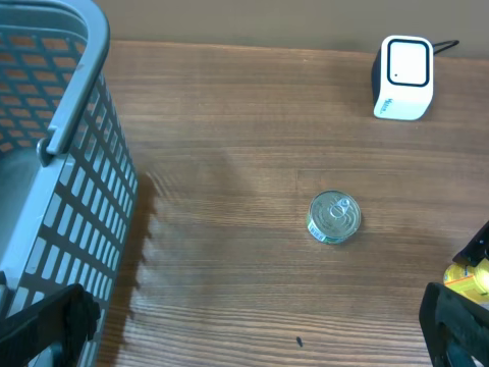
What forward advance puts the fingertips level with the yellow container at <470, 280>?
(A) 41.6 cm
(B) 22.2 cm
(B)

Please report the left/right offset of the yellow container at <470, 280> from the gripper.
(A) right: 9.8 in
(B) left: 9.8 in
(A)

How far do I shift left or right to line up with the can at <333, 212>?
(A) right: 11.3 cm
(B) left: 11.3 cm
(A)

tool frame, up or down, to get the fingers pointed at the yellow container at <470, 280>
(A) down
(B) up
(A)

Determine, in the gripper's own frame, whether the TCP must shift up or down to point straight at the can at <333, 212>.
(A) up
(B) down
(B)

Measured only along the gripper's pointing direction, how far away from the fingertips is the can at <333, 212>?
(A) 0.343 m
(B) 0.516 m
(A)

